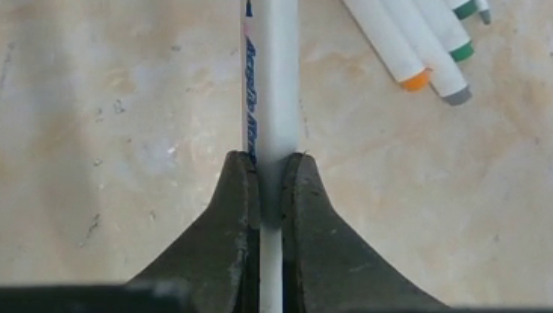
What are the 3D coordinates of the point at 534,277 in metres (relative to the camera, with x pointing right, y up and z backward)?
(0.116, -0.054, -0.301)

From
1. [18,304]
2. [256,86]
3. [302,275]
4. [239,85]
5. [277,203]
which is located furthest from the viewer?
[239,85]

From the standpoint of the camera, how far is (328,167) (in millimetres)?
251

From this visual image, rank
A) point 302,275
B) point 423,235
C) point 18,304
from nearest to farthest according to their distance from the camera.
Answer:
point 18,304 < point 302,275 < point 423,235

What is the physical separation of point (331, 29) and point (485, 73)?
8.2cm

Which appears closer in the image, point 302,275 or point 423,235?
point 302,275

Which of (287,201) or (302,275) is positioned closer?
(302,275)

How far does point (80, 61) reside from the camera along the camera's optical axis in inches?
8.19

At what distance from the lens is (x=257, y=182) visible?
12.7 centimetres

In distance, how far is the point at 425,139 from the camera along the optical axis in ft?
0.894

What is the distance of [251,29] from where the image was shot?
0.133 meters

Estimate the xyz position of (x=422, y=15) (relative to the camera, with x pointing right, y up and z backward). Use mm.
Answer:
(59, 57, -260)

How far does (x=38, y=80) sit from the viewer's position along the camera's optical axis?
0.202 meters

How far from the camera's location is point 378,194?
0.858 ft

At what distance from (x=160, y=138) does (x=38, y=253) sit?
52 mm

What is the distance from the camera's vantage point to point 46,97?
0.203m

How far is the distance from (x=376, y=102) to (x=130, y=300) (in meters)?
0.233

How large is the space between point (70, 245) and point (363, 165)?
114 millimetres

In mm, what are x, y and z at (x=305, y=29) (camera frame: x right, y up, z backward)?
(11, 49, -246)

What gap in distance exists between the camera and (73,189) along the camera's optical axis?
0.208 m

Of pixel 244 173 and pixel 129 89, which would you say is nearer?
pixel 244 173

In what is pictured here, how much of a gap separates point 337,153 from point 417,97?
46 millimetres

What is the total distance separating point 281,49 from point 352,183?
13.1cm
